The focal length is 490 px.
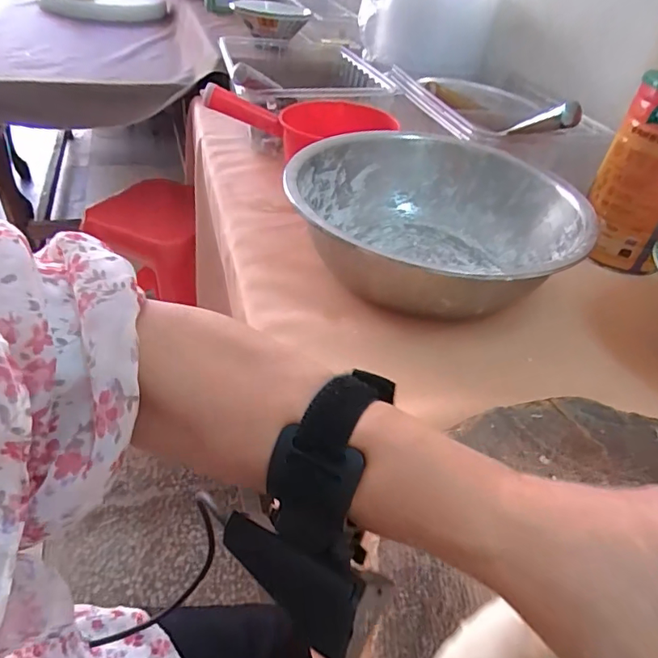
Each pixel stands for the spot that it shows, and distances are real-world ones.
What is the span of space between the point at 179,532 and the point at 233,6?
1.230 m

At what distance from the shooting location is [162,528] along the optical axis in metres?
1.062

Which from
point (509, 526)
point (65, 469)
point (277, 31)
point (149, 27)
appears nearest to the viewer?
point (509, 526)

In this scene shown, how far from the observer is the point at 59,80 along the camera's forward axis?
1.051m

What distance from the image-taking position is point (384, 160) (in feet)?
2.278

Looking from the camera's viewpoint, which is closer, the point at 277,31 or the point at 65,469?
the point at 65,469

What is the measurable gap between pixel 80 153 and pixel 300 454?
9.080ft

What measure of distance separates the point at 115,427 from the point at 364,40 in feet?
3.589

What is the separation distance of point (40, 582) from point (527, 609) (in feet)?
0.590

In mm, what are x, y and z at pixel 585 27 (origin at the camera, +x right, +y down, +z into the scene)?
(481, -564, 916)

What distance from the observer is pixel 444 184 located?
705 millimetres

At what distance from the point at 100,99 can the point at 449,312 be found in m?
0.987

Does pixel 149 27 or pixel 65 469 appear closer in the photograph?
pixel 65 469

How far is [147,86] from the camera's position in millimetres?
1132

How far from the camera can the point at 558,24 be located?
3.017ft

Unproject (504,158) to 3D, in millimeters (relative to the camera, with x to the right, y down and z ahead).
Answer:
(237, -230, 660)

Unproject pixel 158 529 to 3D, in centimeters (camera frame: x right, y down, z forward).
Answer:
(-36.8, 43.5, 105.8)

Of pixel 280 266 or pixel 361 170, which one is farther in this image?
pixel 361 170

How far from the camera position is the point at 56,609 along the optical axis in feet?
0.653

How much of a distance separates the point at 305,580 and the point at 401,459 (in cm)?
7.0

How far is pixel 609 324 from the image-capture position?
582 mm

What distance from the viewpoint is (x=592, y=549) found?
0.153 meters

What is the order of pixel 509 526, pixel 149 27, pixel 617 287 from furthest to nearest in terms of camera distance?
pixel 149 27, pixel 617 287, pixel 509 526
